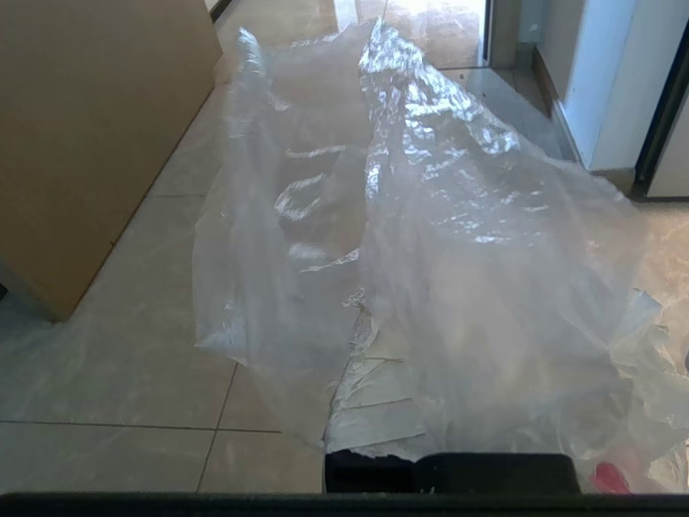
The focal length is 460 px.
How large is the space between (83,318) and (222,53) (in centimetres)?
117.8

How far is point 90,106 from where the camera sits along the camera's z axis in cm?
108.0

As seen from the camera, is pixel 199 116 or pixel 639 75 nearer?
pixel 639 75

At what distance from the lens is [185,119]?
147.2 centimetres

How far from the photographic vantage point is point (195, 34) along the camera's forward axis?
153.8 centimetres

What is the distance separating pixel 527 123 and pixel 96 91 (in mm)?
1082

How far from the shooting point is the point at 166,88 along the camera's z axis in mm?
1375

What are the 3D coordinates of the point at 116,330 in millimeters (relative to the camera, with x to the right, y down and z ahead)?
(-460, 147, 980)

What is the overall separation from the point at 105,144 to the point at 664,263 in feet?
4.101

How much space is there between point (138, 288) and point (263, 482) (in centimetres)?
54.5

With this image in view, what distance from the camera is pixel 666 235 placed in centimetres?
91.0

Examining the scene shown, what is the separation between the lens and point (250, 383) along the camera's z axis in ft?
2.758

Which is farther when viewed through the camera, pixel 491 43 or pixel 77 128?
pixel 491 43

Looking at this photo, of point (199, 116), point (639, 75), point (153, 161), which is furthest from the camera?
point (199, 116)

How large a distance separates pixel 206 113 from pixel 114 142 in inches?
17.89

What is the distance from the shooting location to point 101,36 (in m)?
1.121

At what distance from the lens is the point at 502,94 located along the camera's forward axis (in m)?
1.377

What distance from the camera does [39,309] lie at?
98.5 cm

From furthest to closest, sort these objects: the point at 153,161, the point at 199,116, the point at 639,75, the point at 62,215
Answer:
1. the point at 199,116
2. the point at 153,161
3. the point at 62,215
4. the point at 639,75

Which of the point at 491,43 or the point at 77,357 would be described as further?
the point at 491,43

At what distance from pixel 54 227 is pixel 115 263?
16.5 centimetres

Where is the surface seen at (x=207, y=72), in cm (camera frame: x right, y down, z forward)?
(-46.1, -63.3, 161.6)

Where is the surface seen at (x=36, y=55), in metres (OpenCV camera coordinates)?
(-0.595, -0.394, 0.949)
